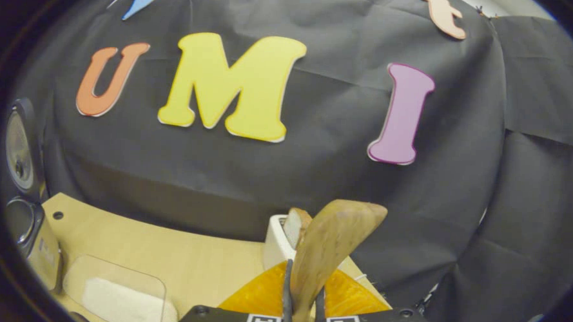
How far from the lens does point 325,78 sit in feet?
1.592

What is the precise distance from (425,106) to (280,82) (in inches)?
15.48

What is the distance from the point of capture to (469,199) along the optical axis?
49.5cm

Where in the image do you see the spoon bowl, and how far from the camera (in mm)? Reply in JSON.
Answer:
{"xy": [336, 239], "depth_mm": 81}

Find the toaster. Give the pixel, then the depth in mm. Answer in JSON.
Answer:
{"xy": [278, 233], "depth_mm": 424}

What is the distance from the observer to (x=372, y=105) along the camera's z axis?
48.4 cm

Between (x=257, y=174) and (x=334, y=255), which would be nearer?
(x=334, y=255)

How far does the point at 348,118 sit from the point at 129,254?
0.690 meters

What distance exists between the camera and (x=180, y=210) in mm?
547

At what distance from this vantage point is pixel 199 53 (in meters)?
0.478

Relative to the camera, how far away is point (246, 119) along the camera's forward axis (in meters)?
0.502

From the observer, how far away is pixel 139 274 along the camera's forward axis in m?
0.331

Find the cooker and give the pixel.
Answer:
[31,236]

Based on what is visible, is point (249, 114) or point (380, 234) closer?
point (249, 114)

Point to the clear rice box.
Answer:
[115,297]

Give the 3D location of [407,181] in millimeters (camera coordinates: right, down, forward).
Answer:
(342, 57, 530)

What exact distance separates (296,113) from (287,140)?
0.079 m

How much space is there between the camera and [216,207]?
1.786 feet

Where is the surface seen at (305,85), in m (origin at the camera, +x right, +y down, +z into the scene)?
(0.043, -0.211, 0.489)

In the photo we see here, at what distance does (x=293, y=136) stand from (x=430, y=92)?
0.417m

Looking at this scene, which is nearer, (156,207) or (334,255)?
(334,255)
